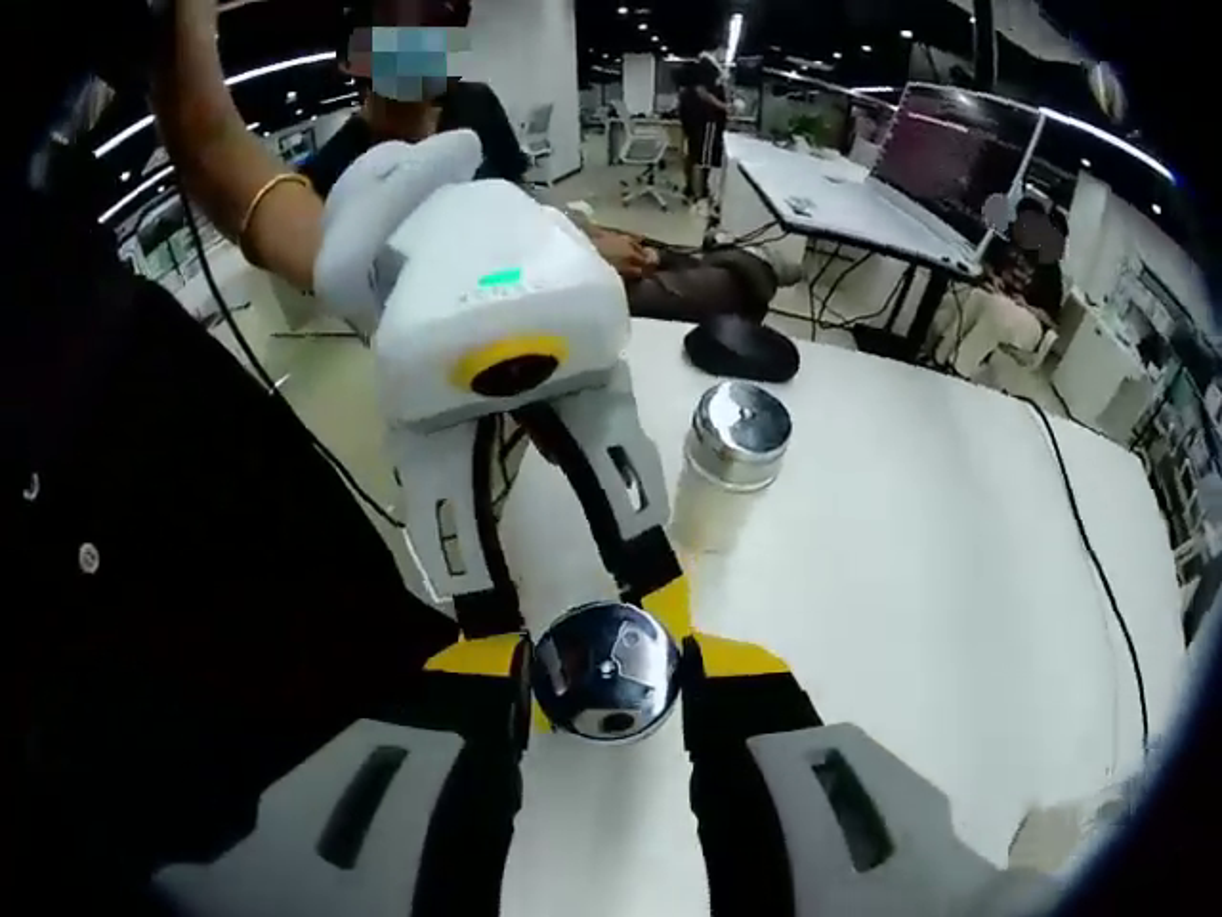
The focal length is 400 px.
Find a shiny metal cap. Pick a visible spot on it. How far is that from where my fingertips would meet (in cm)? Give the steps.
Where the fingertips would meet: pixel (640, 619), depth ≈ 12.8 cm
Shiny metal cap: pixel (739, 421), depth ≈ 16.2 cm
Ahead = object depth - fingertip depth = 16.2 - 12.8 = 3.4 cm
Right of the fingertips ≈ 4.5 cm
Down from the fingertips ≈ -7.0 cm
Total distance = √(ahead² + right² + down²) = √(3.4² + 4.5² + (-7.0)²) = 9.0 cm
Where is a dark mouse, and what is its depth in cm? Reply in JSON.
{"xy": [728, 344], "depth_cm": 31.1}
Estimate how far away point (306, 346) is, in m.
1.88
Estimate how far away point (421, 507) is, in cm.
12.7
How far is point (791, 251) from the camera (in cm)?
148.5
